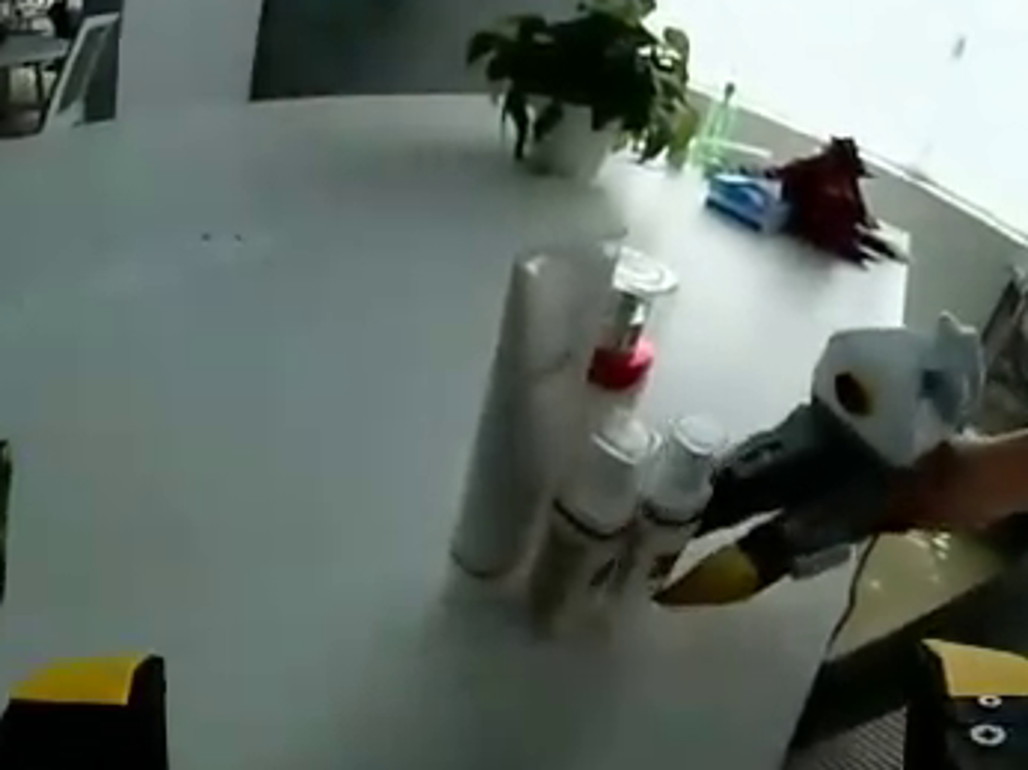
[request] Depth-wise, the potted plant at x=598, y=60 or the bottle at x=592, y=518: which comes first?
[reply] bottle
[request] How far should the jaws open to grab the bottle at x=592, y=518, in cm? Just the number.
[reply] 3.4
